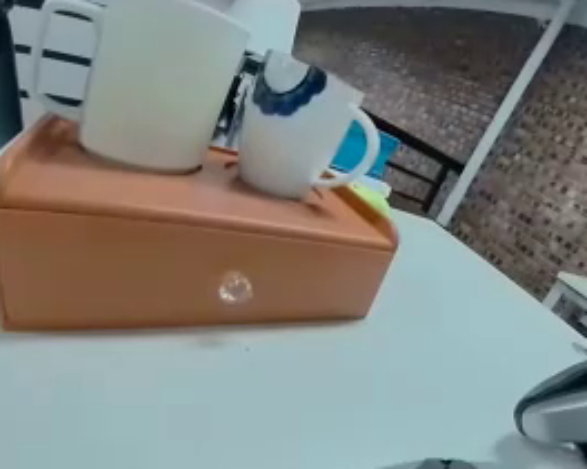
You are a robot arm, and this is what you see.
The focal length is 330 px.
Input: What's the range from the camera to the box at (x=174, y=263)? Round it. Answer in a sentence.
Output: The box at (x=174, y=263) appears at a camera distance of 19 cm.
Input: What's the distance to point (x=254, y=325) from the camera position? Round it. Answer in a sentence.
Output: By my estimate, point (x=254, y=325) is 23 cm from the camera.
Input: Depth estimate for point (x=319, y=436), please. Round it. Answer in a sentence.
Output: Relative to the camera, point (x=319, y=436) sits at a depth of 15 cm.
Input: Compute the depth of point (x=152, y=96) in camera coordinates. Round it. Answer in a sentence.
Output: Seen from the camera, point (x=152, y=96) lies at a depth of 20 cm.
